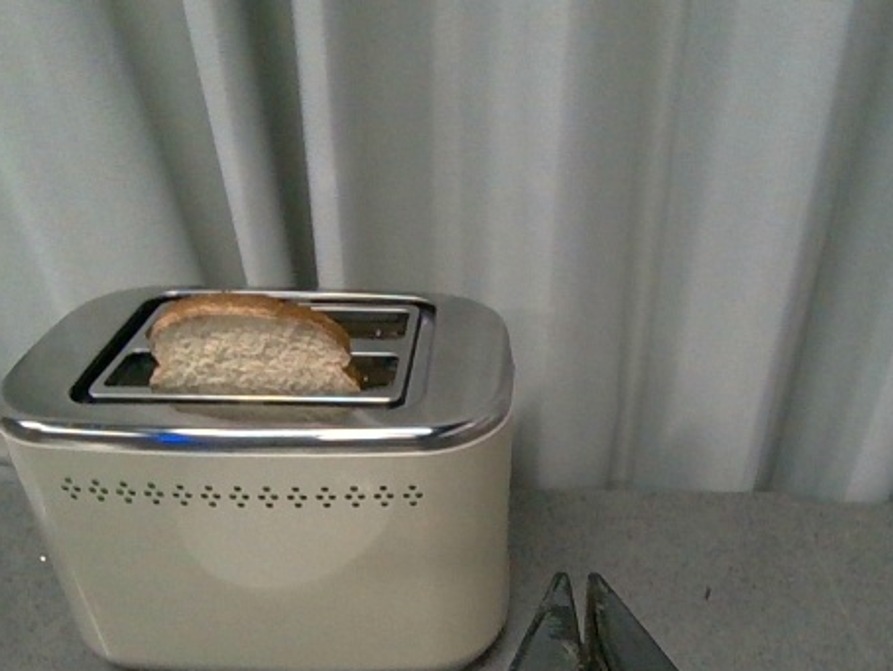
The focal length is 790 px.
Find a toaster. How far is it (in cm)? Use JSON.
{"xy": [237, 538], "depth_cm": 37.7}
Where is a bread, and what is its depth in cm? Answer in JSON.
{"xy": [219, 345], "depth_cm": 36.0}
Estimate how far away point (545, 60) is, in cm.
45.4
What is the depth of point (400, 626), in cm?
41.4
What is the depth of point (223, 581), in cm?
39.4
